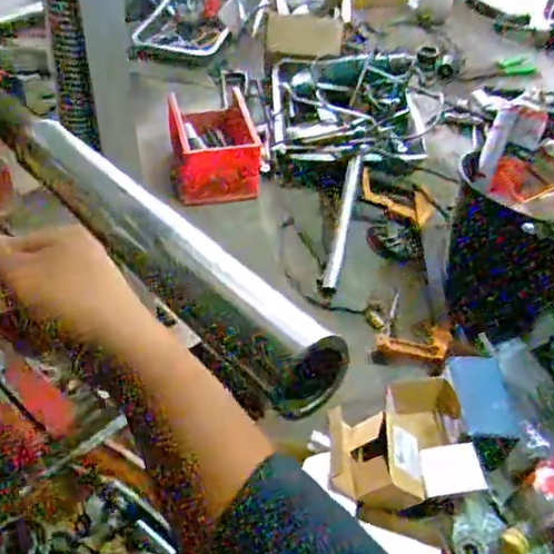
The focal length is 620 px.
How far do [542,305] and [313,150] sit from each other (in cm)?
54.1

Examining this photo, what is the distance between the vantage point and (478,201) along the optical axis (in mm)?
881

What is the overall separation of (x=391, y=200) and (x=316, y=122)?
22.5 cm

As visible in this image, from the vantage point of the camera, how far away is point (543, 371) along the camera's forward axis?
32.91 inches

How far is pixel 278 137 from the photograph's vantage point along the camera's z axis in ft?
4.058

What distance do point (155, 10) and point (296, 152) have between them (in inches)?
26.02

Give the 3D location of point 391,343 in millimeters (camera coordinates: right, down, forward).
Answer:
(166, 96, 929)

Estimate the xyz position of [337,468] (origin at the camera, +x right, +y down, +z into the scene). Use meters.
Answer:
(0.065, 0.208, 0.694)

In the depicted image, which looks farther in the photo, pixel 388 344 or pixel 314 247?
pixel 314 247

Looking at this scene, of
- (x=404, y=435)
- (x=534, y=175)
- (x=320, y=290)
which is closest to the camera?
(x=404, y=435)

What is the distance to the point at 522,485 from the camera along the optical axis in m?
0.786

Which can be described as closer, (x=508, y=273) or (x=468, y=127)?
(x=508, y=273)

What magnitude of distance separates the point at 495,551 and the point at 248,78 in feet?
3.694

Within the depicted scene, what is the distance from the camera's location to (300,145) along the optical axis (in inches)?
47.72

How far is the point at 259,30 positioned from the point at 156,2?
27.9cm

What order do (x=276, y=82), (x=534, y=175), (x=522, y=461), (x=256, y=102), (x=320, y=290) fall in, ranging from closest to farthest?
(x=522, y=461)
(x=534, y=175)
(x=320, y=290)
(x=276, y=82)
(x=256, y=102)

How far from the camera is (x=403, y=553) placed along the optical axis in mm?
700

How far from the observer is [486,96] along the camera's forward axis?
1481mm

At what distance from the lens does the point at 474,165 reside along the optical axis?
3.131 ft

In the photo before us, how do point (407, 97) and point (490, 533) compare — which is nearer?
point (490, 533)

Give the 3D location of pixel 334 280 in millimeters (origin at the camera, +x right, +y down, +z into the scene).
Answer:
(92, 5, 1015)

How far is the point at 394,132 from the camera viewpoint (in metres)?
1.333

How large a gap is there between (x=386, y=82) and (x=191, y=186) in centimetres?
53.7
